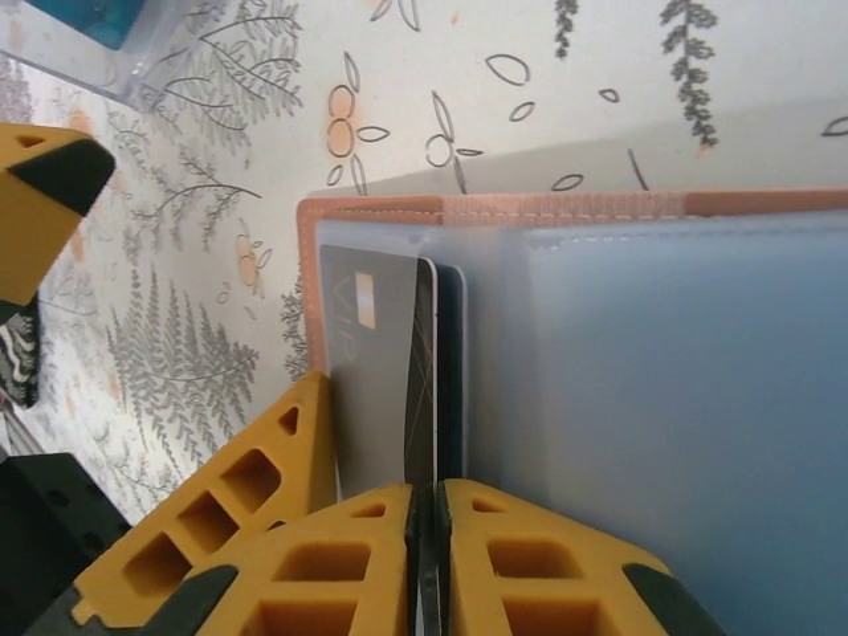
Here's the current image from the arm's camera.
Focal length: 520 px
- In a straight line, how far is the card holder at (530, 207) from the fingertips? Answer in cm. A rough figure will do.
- Measured at the fingertips, my distance to the card holder at (530, 207) is 6 cm.
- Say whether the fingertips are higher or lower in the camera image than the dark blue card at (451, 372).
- In the camera image, the fingertips appear lower than the dark blue card at (451, 372).
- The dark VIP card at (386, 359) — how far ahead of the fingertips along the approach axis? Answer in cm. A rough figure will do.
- The fingertips would draw even with the dark VIP card at (386, 359) after a forward move of 3 cm.
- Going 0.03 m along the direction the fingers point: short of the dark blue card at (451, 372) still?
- No.
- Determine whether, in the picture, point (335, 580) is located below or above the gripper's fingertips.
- Point (335, 580) appears below the gripper's fingertips in the picture.
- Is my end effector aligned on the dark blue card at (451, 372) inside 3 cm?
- Yes.
